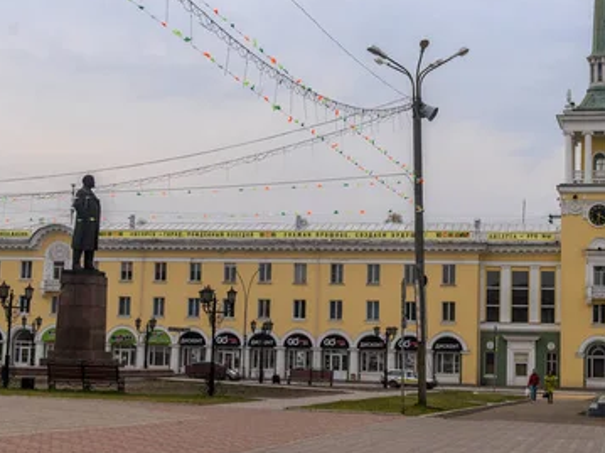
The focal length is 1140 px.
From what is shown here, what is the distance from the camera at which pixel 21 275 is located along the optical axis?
3109 inches

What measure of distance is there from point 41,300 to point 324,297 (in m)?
19.5

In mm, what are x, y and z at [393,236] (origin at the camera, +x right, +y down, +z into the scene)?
(5901, 655, 74189)

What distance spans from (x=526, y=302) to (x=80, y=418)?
54.2 metres

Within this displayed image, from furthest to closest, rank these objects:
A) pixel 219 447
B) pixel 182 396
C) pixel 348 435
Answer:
pixel 182 396 → pixel 348 435 → pixel 219 447

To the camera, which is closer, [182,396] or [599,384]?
[182,396]

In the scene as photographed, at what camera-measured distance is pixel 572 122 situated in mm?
71268

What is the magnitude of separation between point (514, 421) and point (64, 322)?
13.9 meters

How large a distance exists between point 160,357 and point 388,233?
17.4 metres

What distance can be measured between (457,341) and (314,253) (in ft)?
35.9

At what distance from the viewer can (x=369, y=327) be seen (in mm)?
73849

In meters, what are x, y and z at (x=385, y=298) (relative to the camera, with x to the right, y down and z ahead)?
(5.32, 4.66, 73.84)

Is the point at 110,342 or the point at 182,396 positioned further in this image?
the point at 110,342

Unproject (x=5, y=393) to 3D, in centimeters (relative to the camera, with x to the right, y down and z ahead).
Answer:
(-805, 453, 3126)

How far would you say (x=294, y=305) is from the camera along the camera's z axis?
75.5 meters

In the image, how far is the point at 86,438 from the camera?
17.8 metres

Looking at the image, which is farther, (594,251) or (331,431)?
(594,251)

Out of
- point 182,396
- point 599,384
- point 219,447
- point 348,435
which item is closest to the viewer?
point 219,447

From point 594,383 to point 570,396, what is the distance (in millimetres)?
13252

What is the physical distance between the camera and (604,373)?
7053 centimetres

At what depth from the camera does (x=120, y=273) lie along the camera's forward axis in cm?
7820

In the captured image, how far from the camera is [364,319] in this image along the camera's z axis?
243ft

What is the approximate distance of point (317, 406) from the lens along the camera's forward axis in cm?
3072
